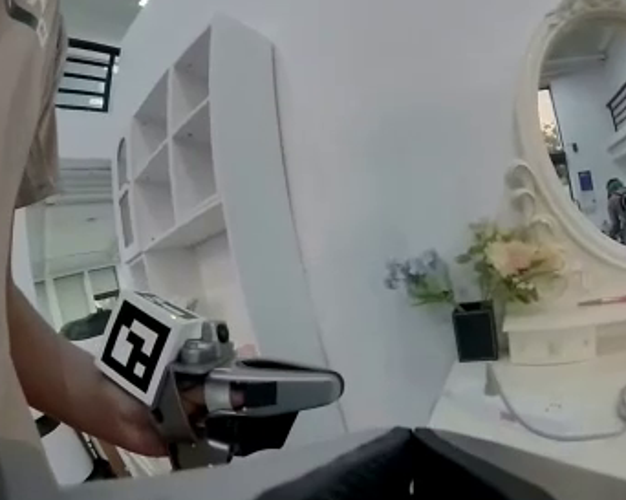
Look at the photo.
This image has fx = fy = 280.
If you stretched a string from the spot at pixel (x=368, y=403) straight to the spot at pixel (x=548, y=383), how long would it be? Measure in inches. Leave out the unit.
26.8
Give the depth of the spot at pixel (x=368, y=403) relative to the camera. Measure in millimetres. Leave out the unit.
888
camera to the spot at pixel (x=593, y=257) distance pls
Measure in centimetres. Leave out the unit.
40.1
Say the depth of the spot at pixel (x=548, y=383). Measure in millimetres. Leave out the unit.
331
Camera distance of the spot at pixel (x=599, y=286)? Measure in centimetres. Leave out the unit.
39.0
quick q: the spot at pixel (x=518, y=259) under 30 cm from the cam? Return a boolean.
False
